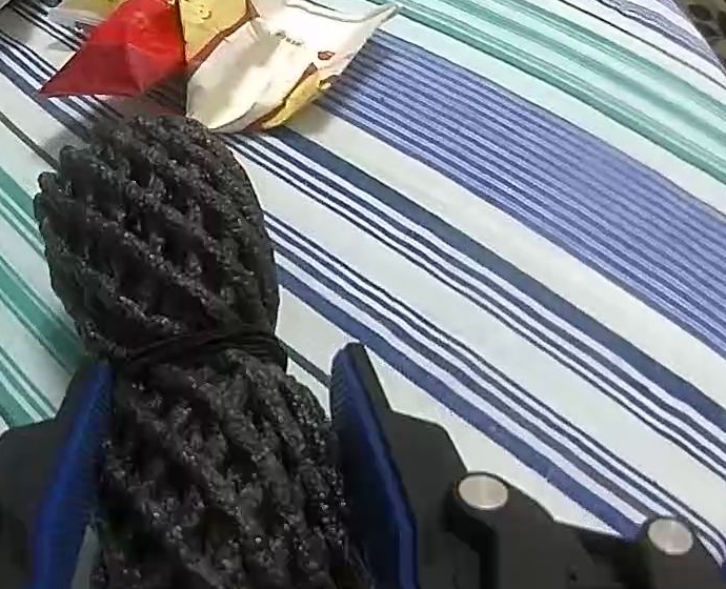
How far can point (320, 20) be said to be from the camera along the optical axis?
8.53 inches

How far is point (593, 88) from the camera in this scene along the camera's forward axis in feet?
0.745

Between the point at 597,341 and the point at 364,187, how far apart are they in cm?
8.1

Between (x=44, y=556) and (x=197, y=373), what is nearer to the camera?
(x=44, y=556)

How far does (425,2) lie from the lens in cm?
25.3

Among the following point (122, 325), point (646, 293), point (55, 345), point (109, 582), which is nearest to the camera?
point (109, 582)

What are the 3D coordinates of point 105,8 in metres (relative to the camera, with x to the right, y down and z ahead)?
(-0.094, -0.107, 0.213)

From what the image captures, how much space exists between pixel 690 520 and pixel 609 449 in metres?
0.030

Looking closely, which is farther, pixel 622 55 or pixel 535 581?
pixel 622 55

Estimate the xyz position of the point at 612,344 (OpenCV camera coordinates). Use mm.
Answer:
(69, 15, 168)

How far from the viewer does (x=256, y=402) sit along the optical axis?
4.00 inches

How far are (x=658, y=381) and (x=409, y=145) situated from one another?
10.5 centimetres

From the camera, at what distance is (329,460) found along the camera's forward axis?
0.103 m

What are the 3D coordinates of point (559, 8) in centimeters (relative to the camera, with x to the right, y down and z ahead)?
(9.2, -12.0, 25.7)

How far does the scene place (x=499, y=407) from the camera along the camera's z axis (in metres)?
0.156

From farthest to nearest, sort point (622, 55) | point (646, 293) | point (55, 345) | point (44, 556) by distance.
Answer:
point (622, 55) > point (646, 293) > point (55, 345) > point (44, 556)

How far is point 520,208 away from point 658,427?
76 millimetres

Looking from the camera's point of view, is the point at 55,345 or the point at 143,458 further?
the point at 55,345

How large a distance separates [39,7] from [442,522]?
0.271 meters

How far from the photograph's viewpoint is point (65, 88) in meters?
0.175

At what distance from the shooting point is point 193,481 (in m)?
0.092

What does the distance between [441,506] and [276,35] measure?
17.4 centimetres

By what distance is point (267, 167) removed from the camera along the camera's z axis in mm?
194
